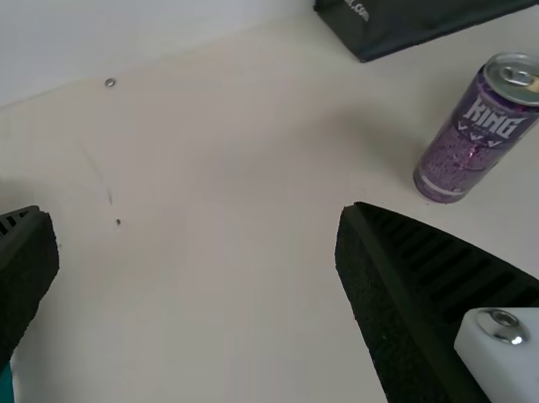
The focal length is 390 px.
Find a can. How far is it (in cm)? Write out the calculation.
Location: (496, 111)
Edge pixels: (455, 108), (512, 147)
Apparent size = √((512 - 455)² + (147 - 108)²) = 69 px
Real size ≈ 5.3 cm
Depth = focal length × real size / apparent size = 390 × 5.3 / 69 = 30.0 cm
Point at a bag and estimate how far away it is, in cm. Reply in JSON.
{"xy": [387, 2], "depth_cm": 43.9}
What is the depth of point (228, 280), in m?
0.37
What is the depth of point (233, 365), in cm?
33.2
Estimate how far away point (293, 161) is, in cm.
43.2
